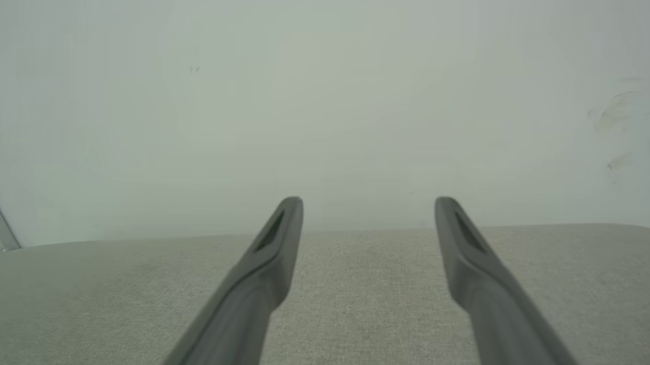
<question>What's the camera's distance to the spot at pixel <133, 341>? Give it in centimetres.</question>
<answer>~32.9 centimetres.</answer>
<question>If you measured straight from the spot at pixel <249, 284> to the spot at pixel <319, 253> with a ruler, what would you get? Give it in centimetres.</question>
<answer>~36.8 centimetres.</answer>
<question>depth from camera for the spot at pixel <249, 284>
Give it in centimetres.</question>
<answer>~7.7 centimetres.</answer>
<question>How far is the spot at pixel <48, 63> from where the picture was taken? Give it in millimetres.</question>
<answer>~728 millimetres.</answer>
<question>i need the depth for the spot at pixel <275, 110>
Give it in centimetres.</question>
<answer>~64.7 centimetres.</answer>
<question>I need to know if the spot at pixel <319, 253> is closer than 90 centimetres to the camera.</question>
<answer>Yes.</answer>
